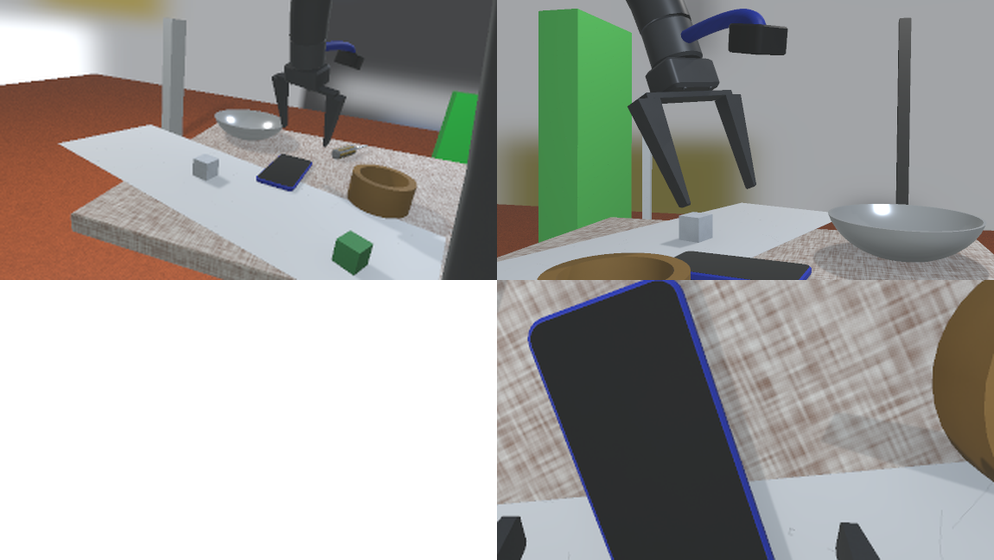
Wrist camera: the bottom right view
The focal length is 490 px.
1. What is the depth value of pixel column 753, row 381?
8.1 inches
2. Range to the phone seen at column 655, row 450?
8.1 inches
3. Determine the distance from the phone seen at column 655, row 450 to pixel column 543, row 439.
2.1 inches
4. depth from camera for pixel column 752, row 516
8.3 inches
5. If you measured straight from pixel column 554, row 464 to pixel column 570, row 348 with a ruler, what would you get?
2.2 inches
